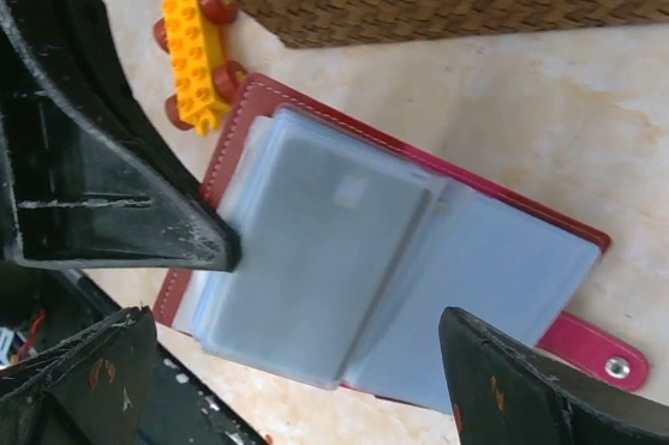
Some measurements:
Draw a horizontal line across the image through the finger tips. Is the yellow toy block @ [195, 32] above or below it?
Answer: above
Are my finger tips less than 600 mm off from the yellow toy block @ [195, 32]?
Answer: yes
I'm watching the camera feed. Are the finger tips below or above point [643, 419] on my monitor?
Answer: above
